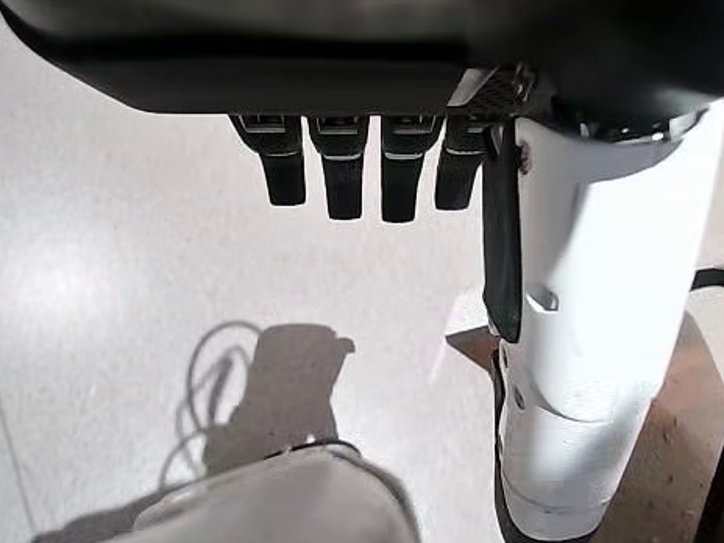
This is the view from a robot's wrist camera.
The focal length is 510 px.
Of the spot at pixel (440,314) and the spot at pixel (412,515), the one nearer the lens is the spot at pixel (412,515).
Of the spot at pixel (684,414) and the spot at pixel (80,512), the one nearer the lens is the spot at pixel (80,512).
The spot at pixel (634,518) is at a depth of 0.548 metres.
